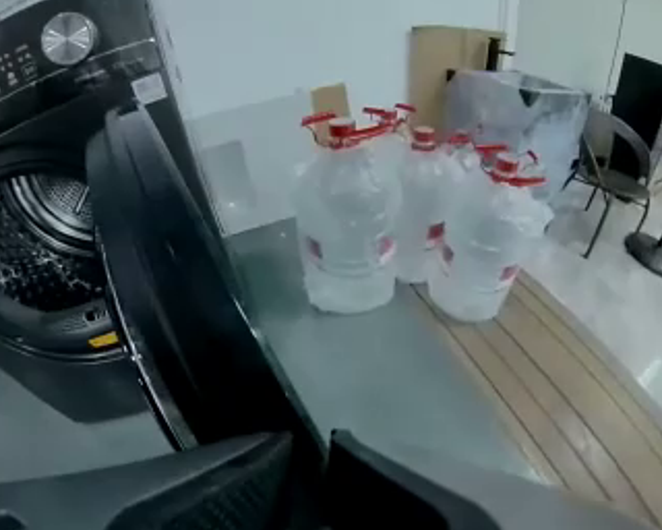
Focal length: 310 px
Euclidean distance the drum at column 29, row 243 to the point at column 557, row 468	152 centimeters
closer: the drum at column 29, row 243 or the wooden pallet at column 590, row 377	the drum
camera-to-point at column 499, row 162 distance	72 centimeters
